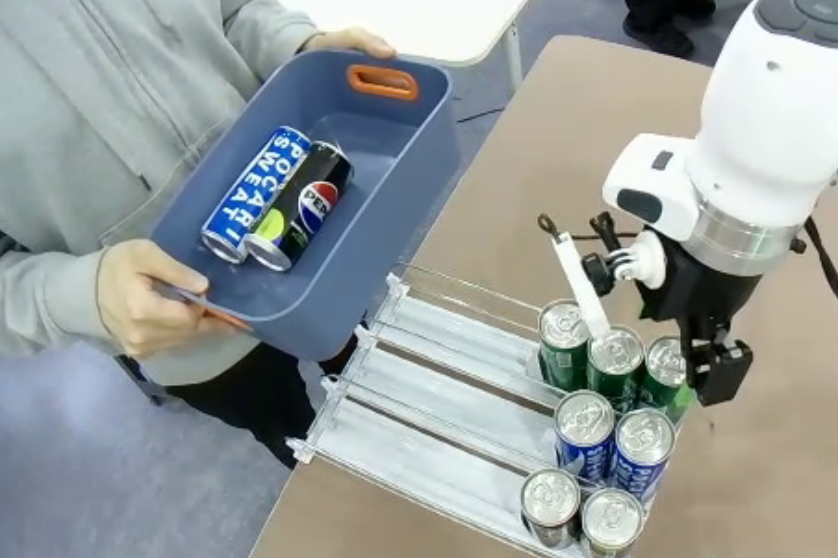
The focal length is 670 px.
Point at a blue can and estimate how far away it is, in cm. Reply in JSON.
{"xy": [584, 419], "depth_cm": 56.8}
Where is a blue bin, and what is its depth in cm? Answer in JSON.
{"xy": [388, 110], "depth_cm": 62.2}
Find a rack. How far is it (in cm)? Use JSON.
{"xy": [436, 414], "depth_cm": 72.8}
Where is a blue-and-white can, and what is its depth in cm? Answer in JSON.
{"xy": [251, 193], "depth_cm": 55.1}
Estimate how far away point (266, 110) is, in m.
0.581
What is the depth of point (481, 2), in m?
1.062
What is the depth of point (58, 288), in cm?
46.5
